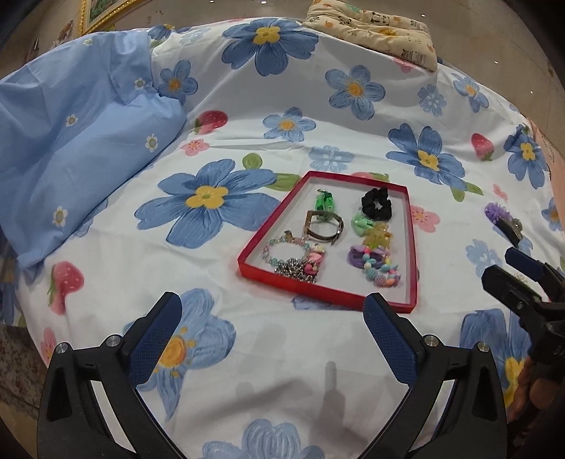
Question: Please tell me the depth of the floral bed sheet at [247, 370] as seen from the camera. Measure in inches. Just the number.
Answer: 5.4

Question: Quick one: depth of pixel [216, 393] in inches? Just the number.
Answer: 4.9

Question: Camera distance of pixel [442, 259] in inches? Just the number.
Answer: 10.1

